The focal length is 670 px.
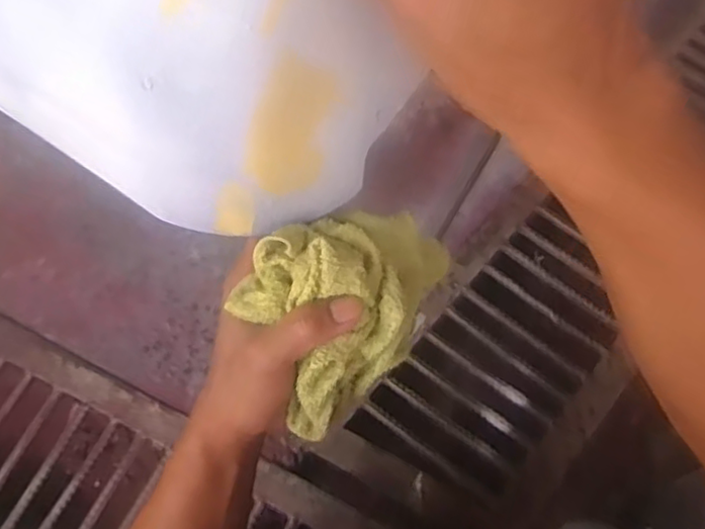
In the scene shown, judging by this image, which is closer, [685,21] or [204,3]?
[204,3]

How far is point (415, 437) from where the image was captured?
3.163ft

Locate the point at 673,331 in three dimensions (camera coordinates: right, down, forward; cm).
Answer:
(13.1, 2.7, 27.6)

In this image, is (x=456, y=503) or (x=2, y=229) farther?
(x=2, y=229)

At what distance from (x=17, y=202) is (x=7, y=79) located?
0.755 metres

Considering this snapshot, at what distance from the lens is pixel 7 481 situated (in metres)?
0.947

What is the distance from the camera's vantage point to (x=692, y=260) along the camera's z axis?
25.8 centimetres

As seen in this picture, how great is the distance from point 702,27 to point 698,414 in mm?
1257

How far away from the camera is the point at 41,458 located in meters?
0.956

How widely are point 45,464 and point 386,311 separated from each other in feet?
2.586

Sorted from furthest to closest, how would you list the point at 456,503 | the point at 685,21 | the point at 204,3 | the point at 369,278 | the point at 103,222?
the point at 685,21 → the point at 103,222 → the point at 456,503 → the point at 369,278 → the point at 204,3

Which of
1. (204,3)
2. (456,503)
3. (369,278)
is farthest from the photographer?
(456,503)

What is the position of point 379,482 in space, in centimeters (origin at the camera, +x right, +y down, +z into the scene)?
(3.8, 30.3, 93.0)

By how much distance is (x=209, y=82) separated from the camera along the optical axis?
29.2 centimetres

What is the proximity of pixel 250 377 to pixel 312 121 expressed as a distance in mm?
137

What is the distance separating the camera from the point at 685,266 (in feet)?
0.853

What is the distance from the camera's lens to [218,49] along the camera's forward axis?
0.913 feet

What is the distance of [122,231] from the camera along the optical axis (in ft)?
3.380

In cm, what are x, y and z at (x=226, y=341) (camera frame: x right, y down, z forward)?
(-7.1, 4.3, 37.5)

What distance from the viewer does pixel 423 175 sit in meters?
1.086

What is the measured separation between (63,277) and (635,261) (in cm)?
94.1

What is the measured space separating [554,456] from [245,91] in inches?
31.42

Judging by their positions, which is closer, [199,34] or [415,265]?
[199,34]
